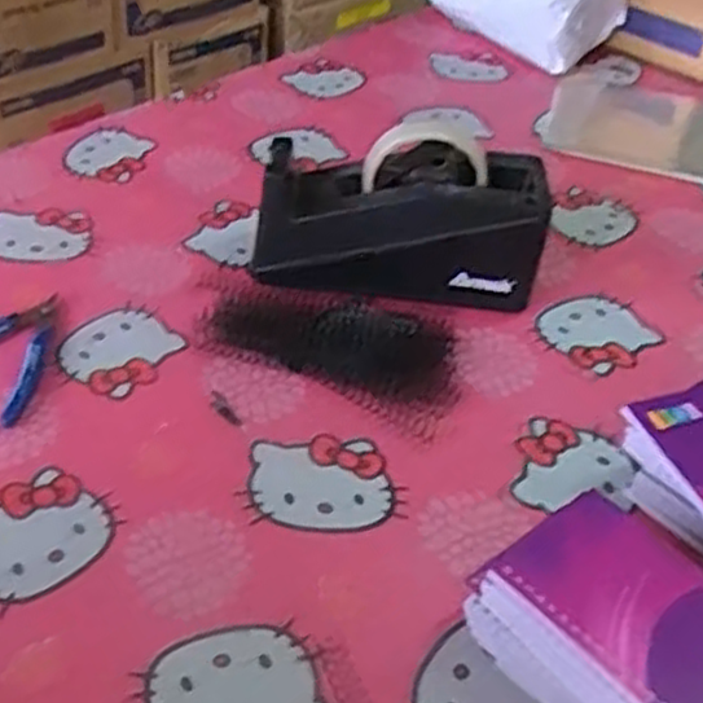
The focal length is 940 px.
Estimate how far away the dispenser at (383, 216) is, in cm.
66.4
